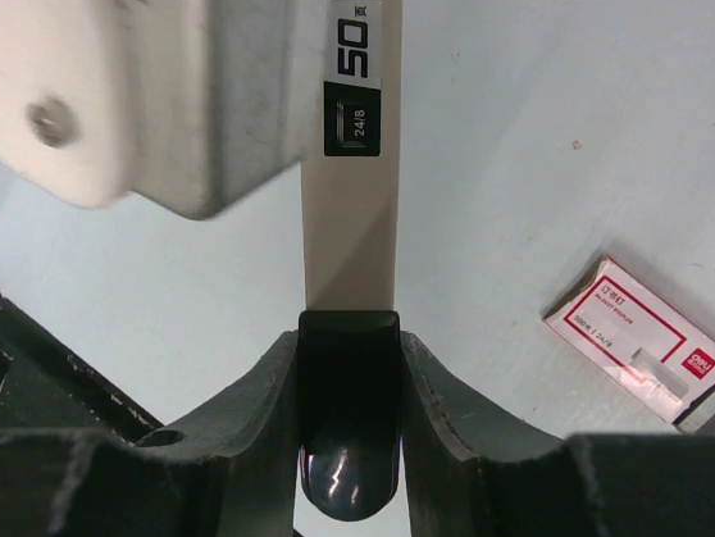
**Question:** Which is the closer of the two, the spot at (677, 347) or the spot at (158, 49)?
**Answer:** The spot at (158, 49)

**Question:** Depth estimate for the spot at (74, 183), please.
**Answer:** 2.9 inches

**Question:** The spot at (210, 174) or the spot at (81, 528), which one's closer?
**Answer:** The spot at (81, 528)

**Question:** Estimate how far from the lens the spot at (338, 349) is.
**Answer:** 5.2 inches

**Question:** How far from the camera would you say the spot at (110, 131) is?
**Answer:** 2.7 inches

